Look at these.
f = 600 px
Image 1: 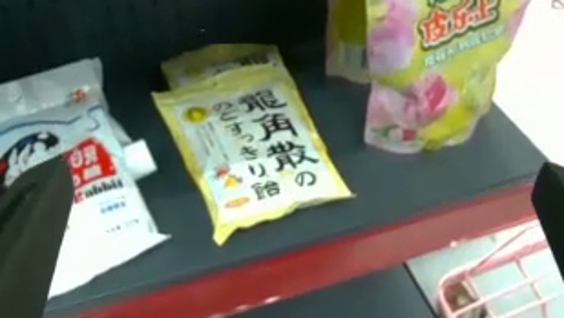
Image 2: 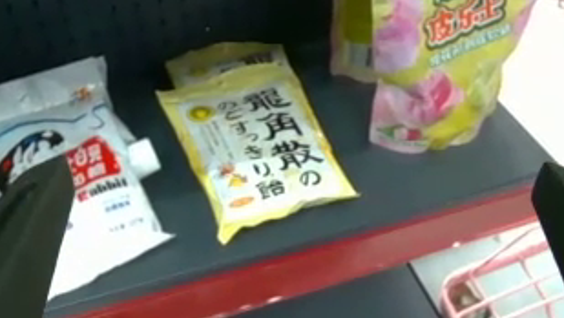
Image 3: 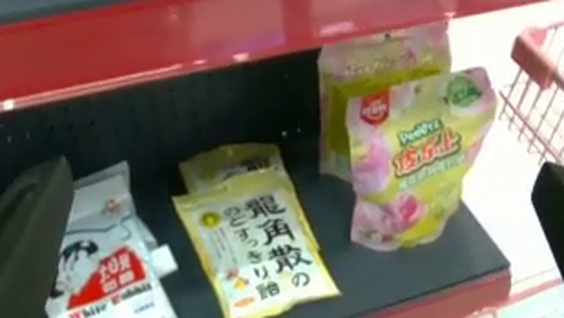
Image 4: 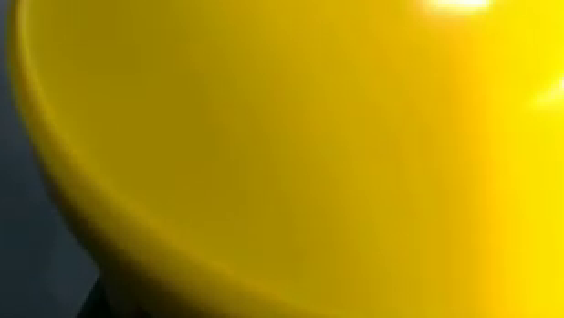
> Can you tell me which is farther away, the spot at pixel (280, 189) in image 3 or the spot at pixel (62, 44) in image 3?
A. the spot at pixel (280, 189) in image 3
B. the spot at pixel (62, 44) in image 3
A
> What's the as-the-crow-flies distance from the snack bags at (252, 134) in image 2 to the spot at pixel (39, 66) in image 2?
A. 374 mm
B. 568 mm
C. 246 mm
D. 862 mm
C
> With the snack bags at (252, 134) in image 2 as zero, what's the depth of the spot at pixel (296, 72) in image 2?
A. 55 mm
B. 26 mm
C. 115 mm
C
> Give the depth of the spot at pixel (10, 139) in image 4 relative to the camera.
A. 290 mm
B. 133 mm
A
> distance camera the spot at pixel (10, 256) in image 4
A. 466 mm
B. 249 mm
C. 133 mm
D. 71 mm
B
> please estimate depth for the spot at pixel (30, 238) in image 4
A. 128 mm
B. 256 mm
B
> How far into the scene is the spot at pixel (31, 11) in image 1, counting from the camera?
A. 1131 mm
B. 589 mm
B
